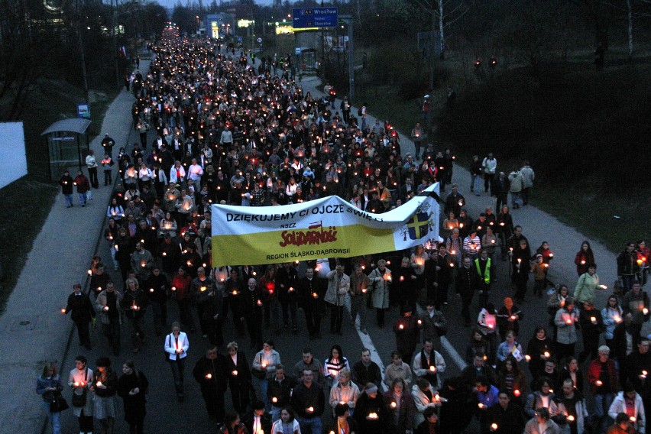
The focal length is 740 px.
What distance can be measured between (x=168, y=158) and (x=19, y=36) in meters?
18.3

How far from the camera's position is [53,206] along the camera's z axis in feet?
77.5

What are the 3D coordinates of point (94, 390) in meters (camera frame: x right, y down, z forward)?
(-2.99, 2.24, 9.63)

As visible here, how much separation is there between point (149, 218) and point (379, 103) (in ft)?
105

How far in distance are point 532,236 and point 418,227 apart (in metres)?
7.36

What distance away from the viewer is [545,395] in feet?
28.7

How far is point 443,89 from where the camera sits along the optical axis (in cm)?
4303

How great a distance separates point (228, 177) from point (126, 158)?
3.60m

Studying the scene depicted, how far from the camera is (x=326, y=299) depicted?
12938mm

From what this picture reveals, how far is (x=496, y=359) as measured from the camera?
1116 centimetres

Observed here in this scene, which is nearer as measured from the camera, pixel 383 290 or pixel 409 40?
pixel 383 290

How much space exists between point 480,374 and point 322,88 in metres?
48.6

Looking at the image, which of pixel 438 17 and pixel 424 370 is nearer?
pixel 424 370

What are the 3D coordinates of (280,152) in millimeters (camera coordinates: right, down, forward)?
(-1546, -2234, 25719)

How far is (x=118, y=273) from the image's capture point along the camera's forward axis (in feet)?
55.3

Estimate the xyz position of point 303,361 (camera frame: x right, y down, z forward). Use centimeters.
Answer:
(-28, 187, 962)

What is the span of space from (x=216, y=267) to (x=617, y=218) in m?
13.1

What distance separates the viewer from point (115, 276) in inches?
655

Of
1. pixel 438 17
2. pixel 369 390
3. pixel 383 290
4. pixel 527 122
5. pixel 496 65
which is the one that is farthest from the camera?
pixel 438 17

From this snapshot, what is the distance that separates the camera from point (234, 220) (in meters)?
11.6

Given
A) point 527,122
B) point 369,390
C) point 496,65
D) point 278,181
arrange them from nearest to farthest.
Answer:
point 369,390 → point 278,181 → point 527,122 → point 496,65

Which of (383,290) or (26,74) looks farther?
(26,74)

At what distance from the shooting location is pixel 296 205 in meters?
12.0
